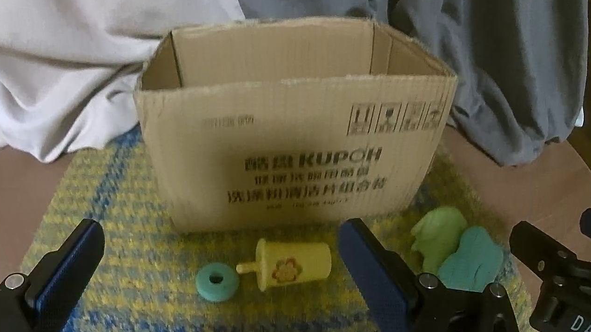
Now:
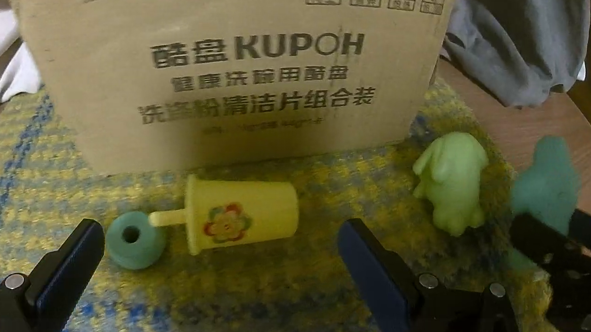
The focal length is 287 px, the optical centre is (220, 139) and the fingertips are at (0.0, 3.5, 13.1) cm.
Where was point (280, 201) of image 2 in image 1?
[320, 256]
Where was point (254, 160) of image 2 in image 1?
[299, 224]
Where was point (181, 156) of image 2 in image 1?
[248, 222]
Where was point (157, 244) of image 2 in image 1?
[235, 284]
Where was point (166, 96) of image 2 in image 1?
[248, 186]
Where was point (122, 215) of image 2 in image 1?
[207, 264]
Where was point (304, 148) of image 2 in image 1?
[334, 216]
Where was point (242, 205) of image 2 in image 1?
[296, 258]
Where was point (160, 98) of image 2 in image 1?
[244, 187]
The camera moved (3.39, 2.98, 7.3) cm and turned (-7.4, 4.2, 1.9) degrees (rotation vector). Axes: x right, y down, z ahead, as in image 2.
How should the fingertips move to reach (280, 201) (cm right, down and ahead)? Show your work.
In image 1: (320, 256)
Lens distortion: too large to triangulate
Depth ≈ 14.0 cm
Right of the camera = (x − centre x) × depth ÷ focal length = (280 − 220) × 14.0 ÷ 287 = 2.9 cm
Down from the camera = (y − centre y) × depth ÷ focal length = (201 − 139) × 14.0 ÷ 287 = 3.0 cm
Offset = (right, down, depth) − fingertips = (2.9, 3.0, 14.0) − (0.0, 3.5, 13.1) = (2.9, -0.5, 0.9) cm
Between the fingers? maybe
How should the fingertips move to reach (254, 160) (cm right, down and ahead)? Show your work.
In image 1: (299, 224)
Lens distortion: too large to triangulate
Depth ≈ 18.9 cm
Right of the camera = (x − centre x) × depth ÷ focal length = (254 − 220) × 18.9 ÷ 287 = 2.2 cm
Down from the camera = (y − centre y) × depth ÷ focal length = (160 − 139) × 18.9 ÷ 287 = 1.4 cm
Offset = (right, down, depth) − fingertips = (2.2, 1.4, 18.9) − (0.0, 3.5, 13.1) = (2.2, -2.1, 5.8) cm
Between the fingers? no
